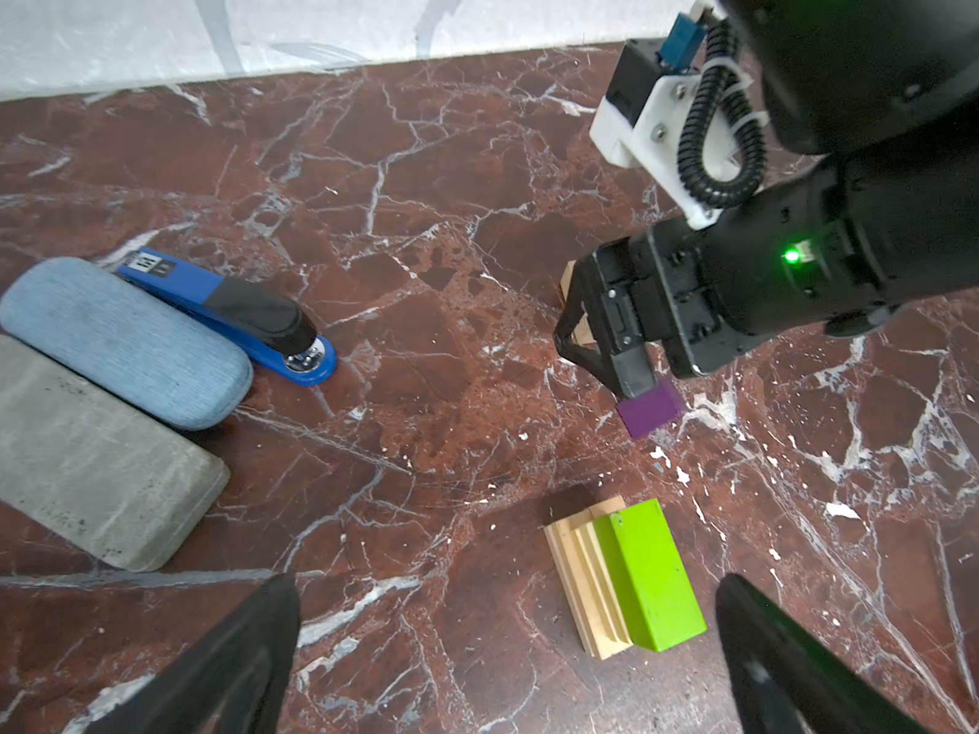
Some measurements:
**Point to the blue stapler, then give the depth in cm.**
(233, 311), 25.9 cm

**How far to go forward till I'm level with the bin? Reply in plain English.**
I can't find the bin in this picture.

**What's the distance from the claw tips to the grey case located at (67, 451)? Reply in plain English.**
I'd put it at 29.1 cm.

**I want to know how far the blue-grey case located at (124, 342) is from the camera. Reply in plain English.**
Depth: 26.0 cm.

**I need the approach-axis distance from the fingertips to the lime-green brick. Reply in plain English.**
The lime-green brick is 7.8 cm ahead.

